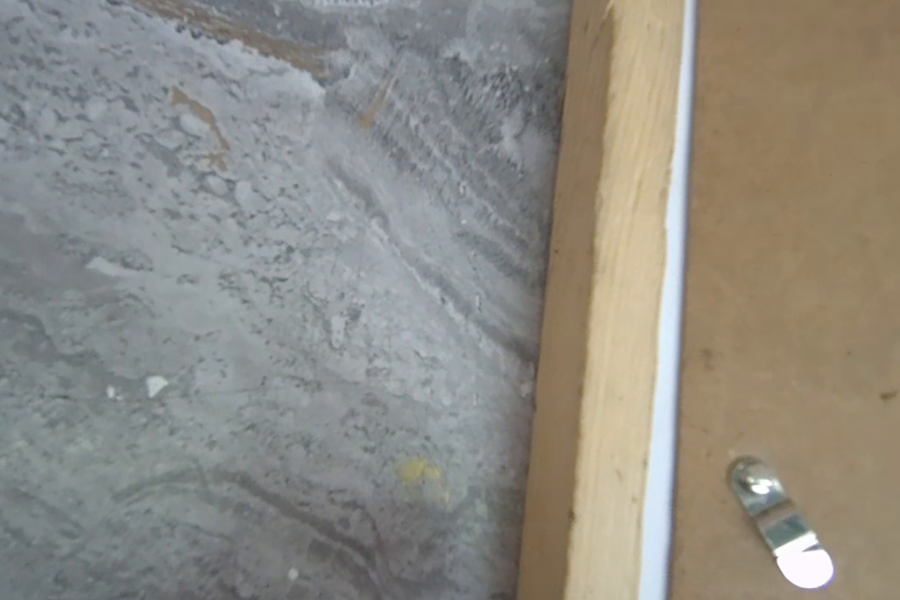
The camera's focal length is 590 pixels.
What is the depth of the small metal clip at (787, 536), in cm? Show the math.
True size ≈ 3.2 cm
Edges: (737, 459), (820, 586)
Size in the image = √((820 − 737)² + (586 − 459)²) = 152 px
Depth = focal length × true size / size in the image = 590 × 3.2 / 152 = 12.4 cm
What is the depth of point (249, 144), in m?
0.113
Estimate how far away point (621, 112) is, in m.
0.108
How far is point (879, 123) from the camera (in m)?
0.135
